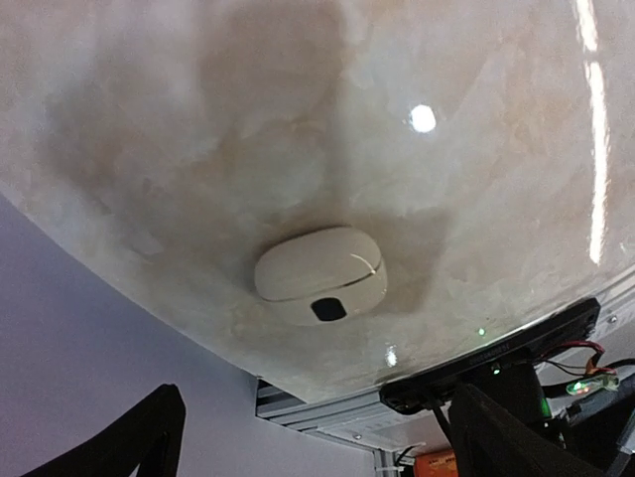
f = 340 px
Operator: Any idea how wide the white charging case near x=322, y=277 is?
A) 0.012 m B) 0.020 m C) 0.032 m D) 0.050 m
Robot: D
